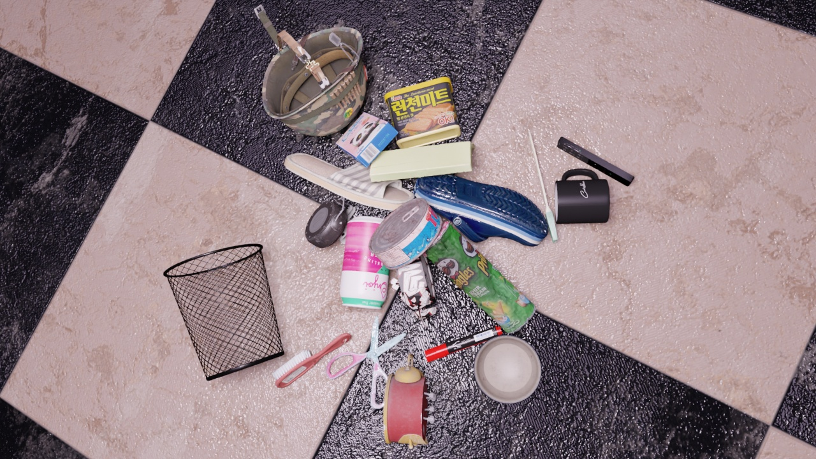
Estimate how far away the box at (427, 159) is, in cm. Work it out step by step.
Edges: (369, 168), (472, 155)
Actual size parallel to the image plane ≈ 19.2 cm
Apparent size = √((472 − 369)² + (168 − 155)²) = 104 px
Focal length ≈ 580 px
Depth = focal length × actual size ÷ apparent size = 580 × 19.2 ÷ 104 = 107.1 cm
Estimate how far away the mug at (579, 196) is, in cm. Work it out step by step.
Edges: (582, 168), (582, 223)
Actual size parallel to the image plane ≈ 9.9 cm
Apparent size = 223 − 168 = 55 px
Depth = focal length × actual size ÷ apparent size = 580 × 9.9 ÷ 55 = 104.4 cm
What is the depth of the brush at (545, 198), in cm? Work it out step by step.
Edges: (528, 131), (556, 242)
Actual size parallel to the image plane ≈ 21.1 cm
Apparent size = √((556 − 528)² + (242 − 131)²) = 114 px
Depth = focal length × actual size ÷ apparent size = 580 × 21.1 ÷ 114 = 107.4 cm
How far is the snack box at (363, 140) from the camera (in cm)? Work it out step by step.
Edges: (384, 120), (352, 156)
Actual size parallel to the image plane ≈ 9.2 cm
Apparent size = √((384 − 352)² + (156 − 120)²) = 48 px
Depth = focal length × actual size ÷ apparent size = 580 × 9.2 ÷ 48 = 111.2 cm
